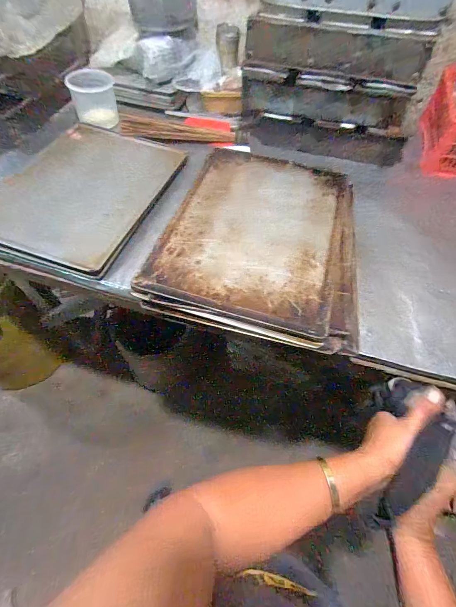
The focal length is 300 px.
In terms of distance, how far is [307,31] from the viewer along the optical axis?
0.64 metres

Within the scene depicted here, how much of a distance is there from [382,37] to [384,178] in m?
0.30

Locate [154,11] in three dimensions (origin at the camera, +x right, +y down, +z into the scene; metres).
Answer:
(-0.212, -0.841, 0.867)

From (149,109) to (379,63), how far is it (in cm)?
62.5

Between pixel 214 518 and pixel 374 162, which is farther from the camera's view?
pixel 374 162

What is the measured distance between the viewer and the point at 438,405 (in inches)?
13.93

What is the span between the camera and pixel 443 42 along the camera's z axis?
2.729 feet

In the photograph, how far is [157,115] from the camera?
909 millimetres

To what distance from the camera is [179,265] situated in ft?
1.74

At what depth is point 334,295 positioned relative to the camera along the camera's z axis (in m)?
0.50

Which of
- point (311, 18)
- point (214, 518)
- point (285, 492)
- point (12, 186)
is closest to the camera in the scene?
point (214, 518)

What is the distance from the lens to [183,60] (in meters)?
0.86

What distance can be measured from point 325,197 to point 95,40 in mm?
957

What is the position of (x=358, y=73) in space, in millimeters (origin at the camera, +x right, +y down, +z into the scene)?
(289, -509, 668)

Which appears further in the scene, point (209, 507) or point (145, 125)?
point (145, 125)

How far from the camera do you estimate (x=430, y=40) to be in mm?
579

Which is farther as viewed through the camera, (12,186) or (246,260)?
(12,186)

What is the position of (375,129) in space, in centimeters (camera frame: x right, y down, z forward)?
(36.5, -43.2, 74.7)

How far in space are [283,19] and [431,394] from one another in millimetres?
763

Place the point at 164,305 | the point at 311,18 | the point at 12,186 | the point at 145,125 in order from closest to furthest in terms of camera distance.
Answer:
the point at 164,305
the point at 311,18
the point at 12,186
the point at 145,125

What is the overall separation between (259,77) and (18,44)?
0.56m

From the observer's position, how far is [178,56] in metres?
0.86

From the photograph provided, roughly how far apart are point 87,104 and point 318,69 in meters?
0.60
